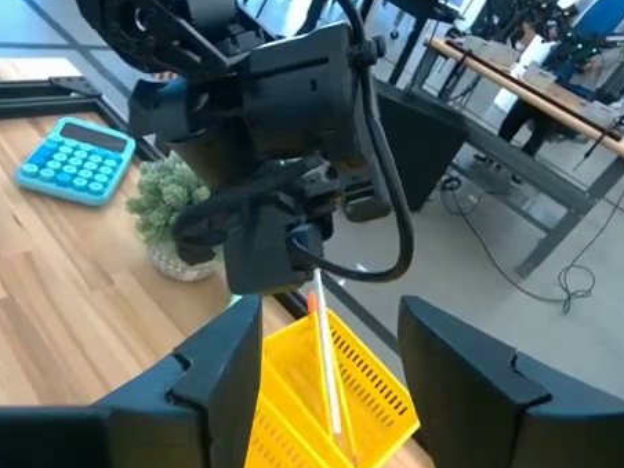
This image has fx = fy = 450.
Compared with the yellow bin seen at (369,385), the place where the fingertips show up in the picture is higher.
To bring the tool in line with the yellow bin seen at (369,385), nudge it right.
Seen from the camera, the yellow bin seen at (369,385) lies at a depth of 47.4cm.
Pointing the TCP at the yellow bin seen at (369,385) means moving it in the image down.
